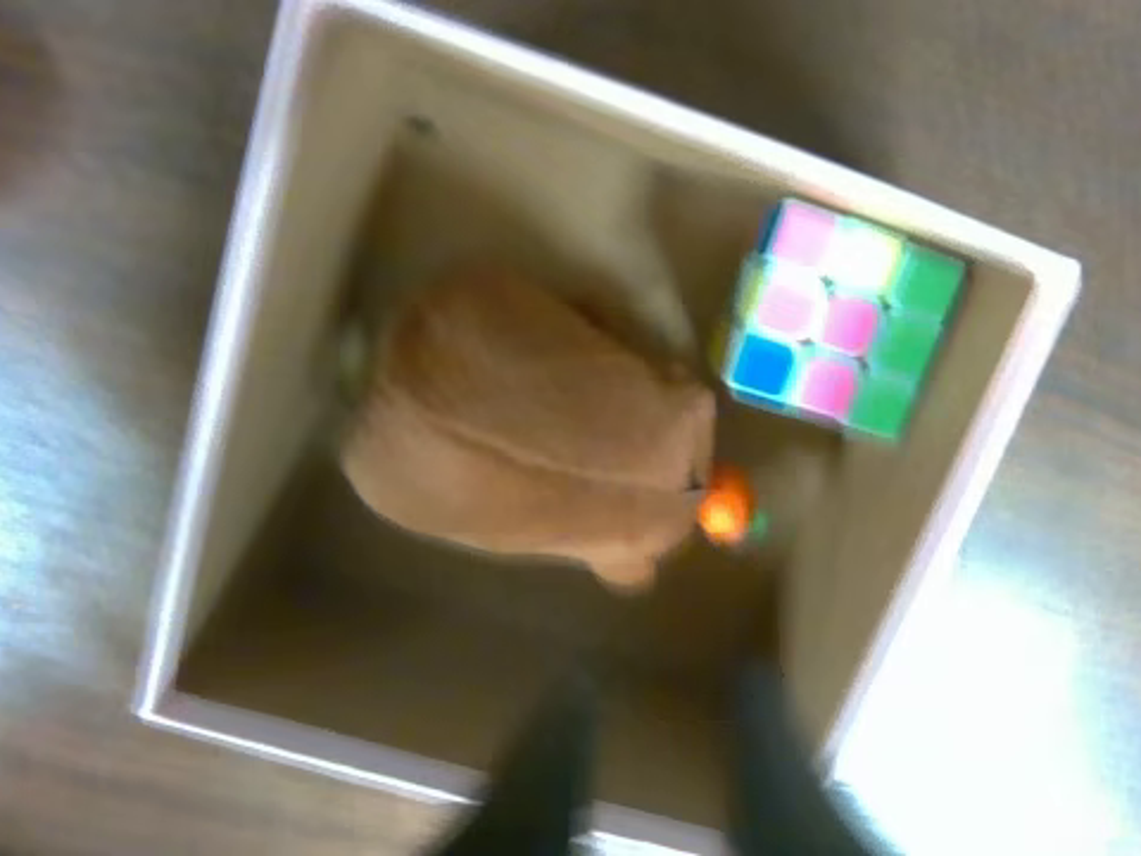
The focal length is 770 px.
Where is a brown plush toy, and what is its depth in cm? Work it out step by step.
Pixel: (531, 448)
Edges: (374, 375), (706, 474)
Apparent span = √((706 − 374)² + (474 − 375)²) = 346 px
Real span ≈ 10.3 cm
Distance from the camera = focal length × real span ÷ apparent span = 770 × 10.3 ÷ 346 = 22.9 cm
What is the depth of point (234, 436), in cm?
19.9
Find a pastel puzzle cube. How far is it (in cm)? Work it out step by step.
Pixel: (847, 298)
Edges: (741, 289), (932, 353)
Apparent span = √((932 − 741)² + (353 − 289)²) = 201 px
Real span ≈ 6.1 cm
Distance from the camera = focal length × real span ÷ apparent span = 770 × 6.1 ÷ 201 = 23.4 cm
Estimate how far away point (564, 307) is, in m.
0.23
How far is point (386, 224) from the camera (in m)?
0.27
